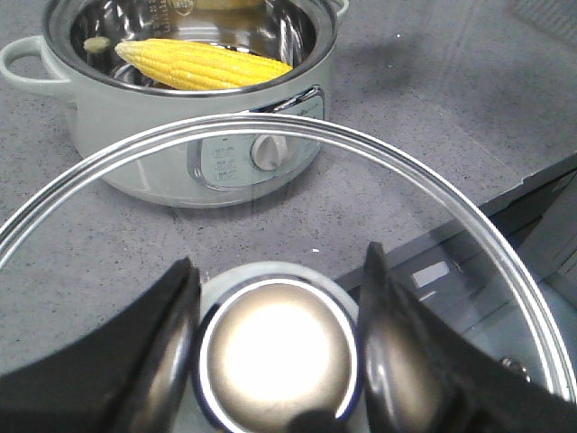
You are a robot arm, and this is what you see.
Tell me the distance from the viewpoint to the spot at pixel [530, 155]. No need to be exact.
48 cm, roughly.
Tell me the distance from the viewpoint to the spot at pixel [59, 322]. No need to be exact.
32 cm, roughly.
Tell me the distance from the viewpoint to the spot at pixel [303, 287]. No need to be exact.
11 cm, roughly.
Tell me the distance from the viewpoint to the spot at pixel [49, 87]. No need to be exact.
31 cm, roughly.
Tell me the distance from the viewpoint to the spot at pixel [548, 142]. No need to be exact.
50 cm, roughly.
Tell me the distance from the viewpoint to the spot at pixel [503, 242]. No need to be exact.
18 cm, roughly.
